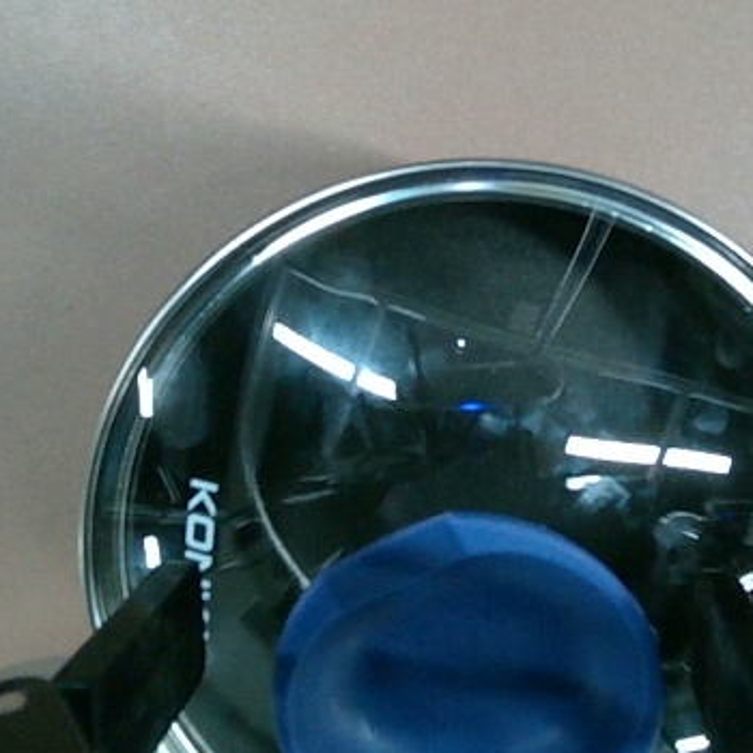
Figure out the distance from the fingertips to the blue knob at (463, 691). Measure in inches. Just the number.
1.2
